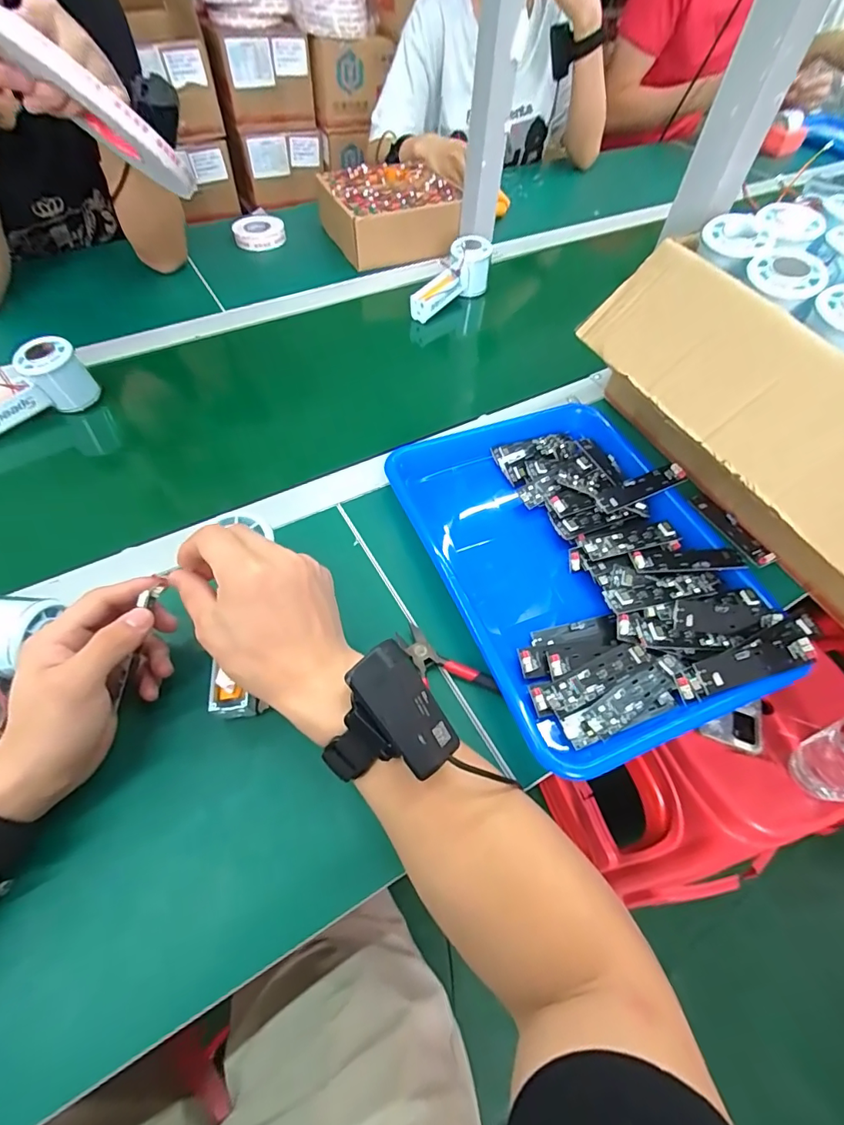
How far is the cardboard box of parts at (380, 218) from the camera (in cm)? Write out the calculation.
Endpoints: (318, 213), (460, 213)
Actual span: about 22.6 cm
Span in the image = 460 - 318 = 142 px
Focal length: about 470 px
Distance from the camera = focal length * actual span / span in the image = 470 * 22.6 / 142 = 74.8 cm
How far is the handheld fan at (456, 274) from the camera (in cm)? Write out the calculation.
Endpoints: (487, 240), (421, 324)
Actual span: about 15.4 cm
Span in the image = sqrt((487 - 421)^2 + (324 - 240)^2) = 107 px
Distance from the camera = focal length * actual span / span in the image = 470 * 15.4 / 107 = 67.6 cm
